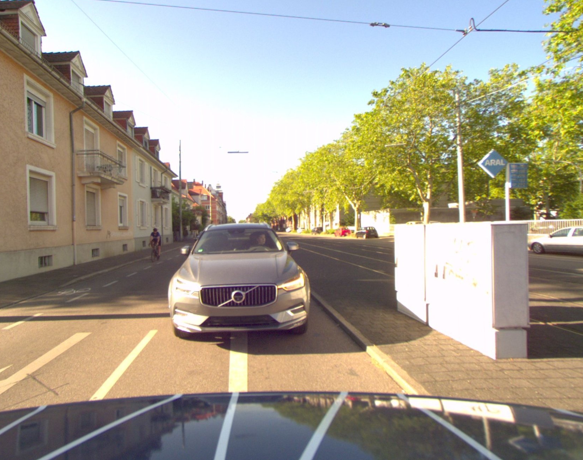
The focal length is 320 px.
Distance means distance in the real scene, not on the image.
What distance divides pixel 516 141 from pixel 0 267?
106 ft

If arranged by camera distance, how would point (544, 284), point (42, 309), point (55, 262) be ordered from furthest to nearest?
point (55, 262) → point (544, 284) → point (42, 309)

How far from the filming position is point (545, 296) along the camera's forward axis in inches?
295

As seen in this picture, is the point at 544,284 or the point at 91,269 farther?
the point at 91,269

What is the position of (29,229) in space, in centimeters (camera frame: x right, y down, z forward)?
(-898, -1, 952)

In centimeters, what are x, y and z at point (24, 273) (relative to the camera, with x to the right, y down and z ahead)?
(-895, 147, 928)

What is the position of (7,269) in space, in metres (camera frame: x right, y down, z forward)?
(-8.80, 1.24, 8.49)

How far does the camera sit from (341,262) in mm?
14162

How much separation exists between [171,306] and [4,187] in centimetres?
903

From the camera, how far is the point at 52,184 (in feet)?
36.2

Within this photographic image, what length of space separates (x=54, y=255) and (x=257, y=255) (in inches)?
394

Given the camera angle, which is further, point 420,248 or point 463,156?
point 463,156

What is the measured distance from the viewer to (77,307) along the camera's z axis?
6.54 metres

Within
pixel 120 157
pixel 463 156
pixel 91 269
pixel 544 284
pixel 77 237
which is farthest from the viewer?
pixel 463 156

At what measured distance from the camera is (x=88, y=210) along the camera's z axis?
14377 mm

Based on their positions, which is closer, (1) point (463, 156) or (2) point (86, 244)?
(2) point (86, 244)

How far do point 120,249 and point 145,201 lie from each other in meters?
6.46

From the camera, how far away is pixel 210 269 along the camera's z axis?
4661 millimetres

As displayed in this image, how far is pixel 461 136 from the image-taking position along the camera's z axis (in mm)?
27315

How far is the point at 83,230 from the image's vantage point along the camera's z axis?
13.4 m

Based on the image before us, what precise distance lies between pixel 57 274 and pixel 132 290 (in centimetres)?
469

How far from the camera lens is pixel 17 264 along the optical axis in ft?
29.4

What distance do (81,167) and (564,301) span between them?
54.6 feet
